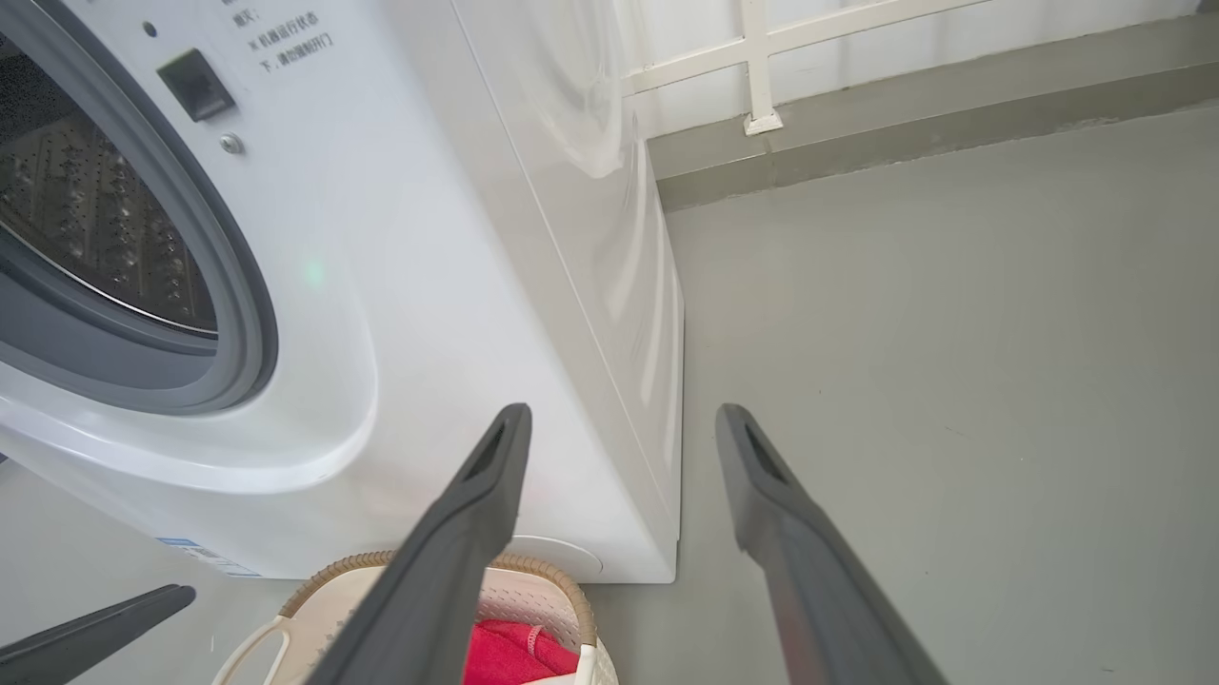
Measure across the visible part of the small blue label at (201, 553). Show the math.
True size ≈ 11.9 cm
Endpoints: (168, 537), (250, 578)
Size in the image = sqrt((250 - 168)^2 + (578 - 537)^2) = 92 px
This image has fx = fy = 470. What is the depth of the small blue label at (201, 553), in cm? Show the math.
Distance = focal length * true size / size in the image = 470 * 11.9 / 92 = 60.8 cm
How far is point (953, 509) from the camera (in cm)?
44.7
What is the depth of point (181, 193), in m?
0.216
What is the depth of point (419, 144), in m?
0.169
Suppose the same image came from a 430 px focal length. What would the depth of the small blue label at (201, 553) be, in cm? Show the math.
Distance = focal length * true size / size in the image = 430 * 11.9 / 92 = 55.6 cm
